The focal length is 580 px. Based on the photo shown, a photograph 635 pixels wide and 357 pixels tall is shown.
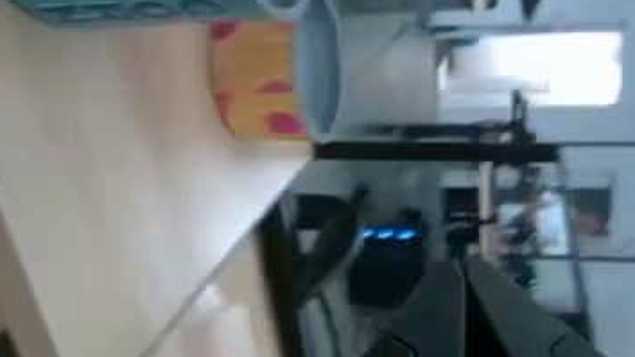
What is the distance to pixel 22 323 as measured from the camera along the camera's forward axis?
148 mm

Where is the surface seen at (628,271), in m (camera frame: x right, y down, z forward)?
(1.790, 0.538, 3.122)

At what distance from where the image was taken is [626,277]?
3.132 meters

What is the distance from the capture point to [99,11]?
0.455ft

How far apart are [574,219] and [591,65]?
872 millimetres

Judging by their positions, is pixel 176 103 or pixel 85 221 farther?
pixel 176 103

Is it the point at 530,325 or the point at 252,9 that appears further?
the point at 252,9

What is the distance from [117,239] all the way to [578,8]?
10.619ft

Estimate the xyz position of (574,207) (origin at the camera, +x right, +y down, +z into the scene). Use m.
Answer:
(1.467, 0.163, 3.145)

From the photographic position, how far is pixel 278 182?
0.273 metres

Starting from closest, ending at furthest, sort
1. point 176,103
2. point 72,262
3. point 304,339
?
point 72,262
point 176,103
point 304,339

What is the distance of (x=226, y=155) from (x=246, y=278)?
143 mm

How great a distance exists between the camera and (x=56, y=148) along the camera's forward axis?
147 millimetres

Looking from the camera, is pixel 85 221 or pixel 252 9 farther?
pixel 85 221

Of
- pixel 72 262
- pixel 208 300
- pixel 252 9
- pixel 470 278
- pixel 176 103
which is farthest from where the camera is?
pixel 208 300

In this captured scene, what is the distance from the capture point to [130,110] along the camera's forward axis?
0.172 m

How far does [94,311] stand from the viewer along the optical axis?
160 millimetres

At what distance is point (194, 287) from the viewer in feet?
0.676

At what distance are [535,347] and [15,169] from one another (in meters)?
0.117

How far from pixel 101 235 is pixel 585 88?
333.6cm

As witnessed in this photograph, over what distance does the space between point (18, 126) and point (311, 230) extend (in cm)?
28.4

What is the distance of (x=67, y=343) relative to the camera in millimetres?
152

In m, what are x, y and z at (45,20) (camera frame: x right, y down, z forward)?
(-0.063, -0.037, 0.145)
